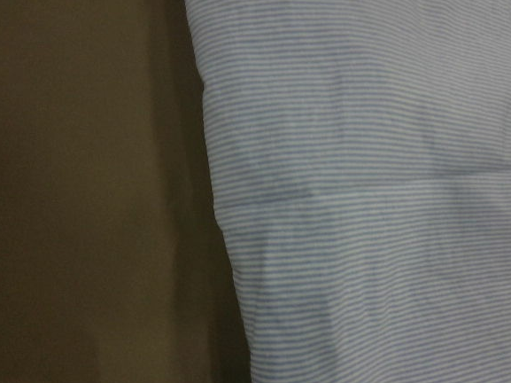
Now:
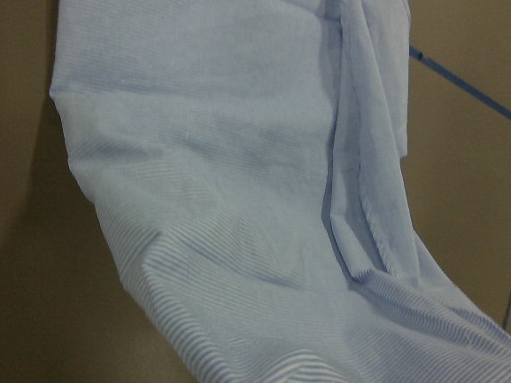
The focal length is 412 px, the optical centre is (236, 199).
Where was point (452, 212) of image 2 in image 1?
out of view
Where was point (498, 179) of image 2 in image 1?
out of view
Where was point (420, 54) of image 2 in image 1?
out of view
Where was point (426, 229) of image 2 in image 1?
out of view
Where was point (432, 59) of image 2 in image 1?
out of view
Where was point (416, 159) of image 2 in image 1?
out of view
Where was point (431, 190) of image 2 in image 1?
out of view
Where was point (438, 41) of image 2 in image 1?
out of view
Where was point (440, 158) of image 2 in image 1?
out of view
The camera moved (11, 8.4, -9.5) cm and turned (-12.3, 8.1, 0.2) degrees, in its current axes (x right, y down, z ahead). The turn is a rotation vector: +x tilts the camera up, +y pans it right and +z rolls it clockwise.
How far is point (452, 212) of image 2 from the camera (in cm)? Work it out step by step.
In image 1: out of view, so can't triangulate
Depth ≈ 48.6 cm
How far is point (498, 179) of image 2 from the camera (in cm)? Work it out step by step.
In image 1: out of view, so can't triangulate
Depth ≈ 52.3 cm
